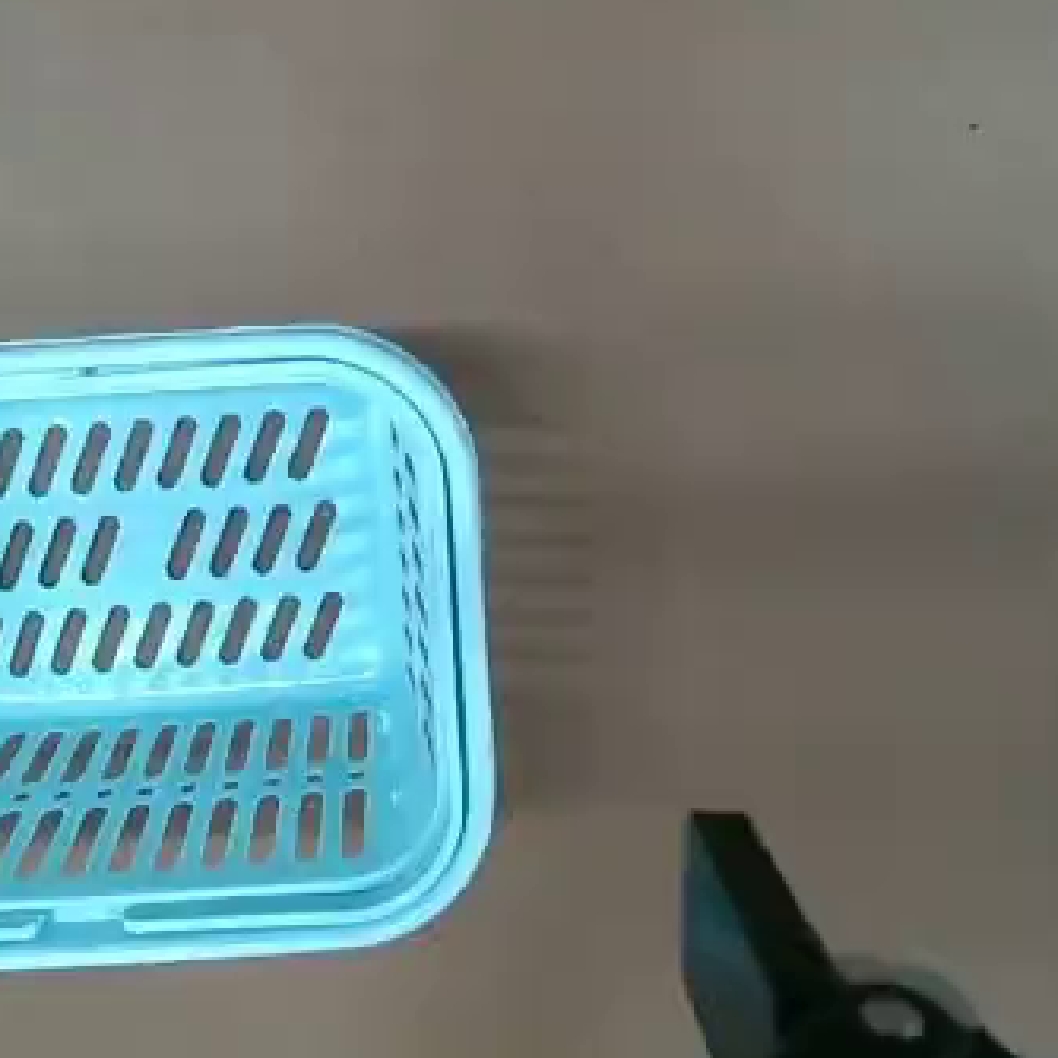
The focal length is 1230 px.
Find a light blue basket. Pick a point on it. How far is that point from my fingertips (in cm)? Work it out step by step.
Where the fingertips would meet: pixel (330, 831), depth ~ 15.6 cm
Light blue basket: pixel (131, 597), depth ~ 62.8 cm
Ahead = object depth - fingertip depth = 62.8 - 15.6 = 47.2 cm
Right of the fingertips ~ -12.6 cm
Down from the fingertips ~ 3.3 cm
Straight-line distance = sqrt(ahead**2 + right**2 + down**2) = sqrt(47.2**2 + (-12.6)**2 + 3.3**2) = 49.0 cm
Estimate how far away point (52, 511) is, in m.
0.619
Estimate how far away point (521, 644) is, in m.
0.633
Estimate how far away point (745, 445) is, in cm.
61.6
